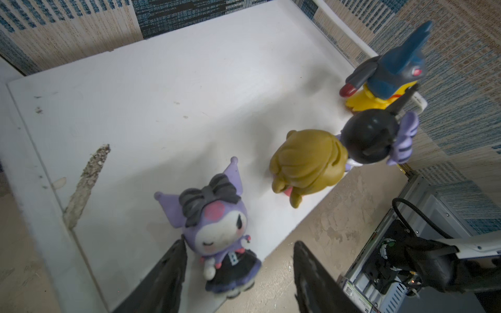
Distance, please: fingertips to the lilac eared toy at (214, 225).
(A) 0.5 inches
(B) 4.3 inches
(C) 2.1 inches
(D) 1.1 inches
D
